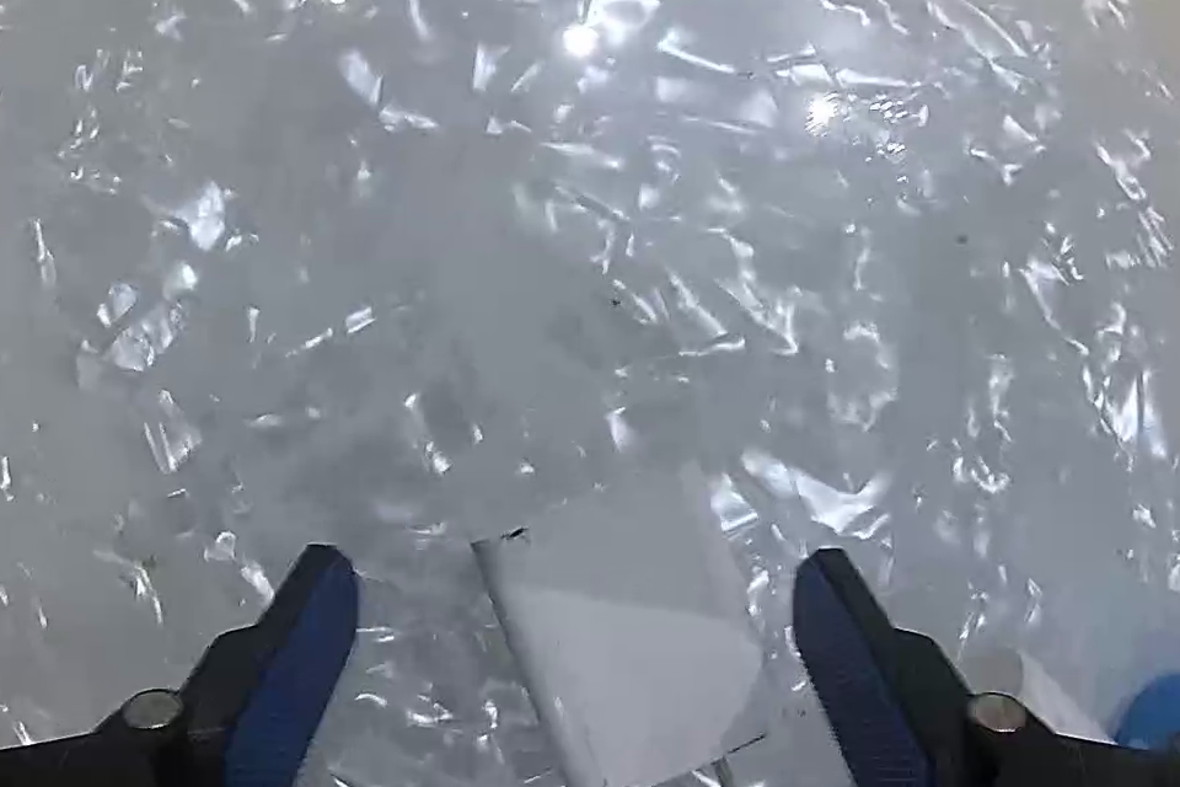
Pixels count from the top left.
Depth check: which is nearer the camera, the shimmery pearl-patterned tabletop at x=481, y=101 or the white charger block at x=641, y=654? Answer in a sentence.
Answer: Comparing the shimmery pearl-patterned tabletop at x=481, y=101 with the white charger block at x=641, y=654, the nearer to the camera is the white charger block.
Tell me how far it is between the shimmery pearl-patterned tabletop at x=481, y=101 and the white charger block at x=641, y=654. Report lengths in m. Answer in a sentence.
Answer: The shimmery pearl-patterned tabletop at x=481, y=101 and the white charger block at x=641, y=654 sit about 0.109 m from each other.
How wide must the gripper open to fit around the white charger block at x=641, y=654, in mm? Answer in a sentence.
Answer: Edge to edge, the white charger block at x=641, y=654 spans 37 mm.
